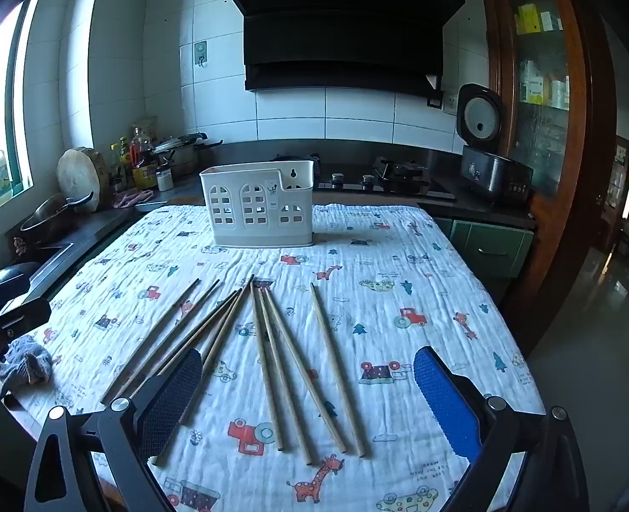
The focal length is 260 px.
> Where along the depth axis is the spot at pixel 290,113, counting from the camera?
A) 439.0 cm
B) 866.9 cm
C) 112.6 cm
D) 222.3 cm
C
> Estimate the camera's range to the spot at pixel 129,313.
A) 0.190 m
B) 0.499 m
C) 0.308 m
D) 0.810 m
C
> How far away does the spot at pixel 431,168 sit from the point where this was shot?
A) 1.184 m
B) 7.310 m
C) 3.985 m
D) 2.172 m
A
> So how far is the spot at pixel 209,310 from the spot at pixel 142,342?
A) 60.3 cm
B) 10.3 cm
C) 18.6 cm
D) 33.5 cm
B
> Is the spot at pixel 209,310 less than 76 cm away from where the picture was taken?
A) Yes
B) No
A
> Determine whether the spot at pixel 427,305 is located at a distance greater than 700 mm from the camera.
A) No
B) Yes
A
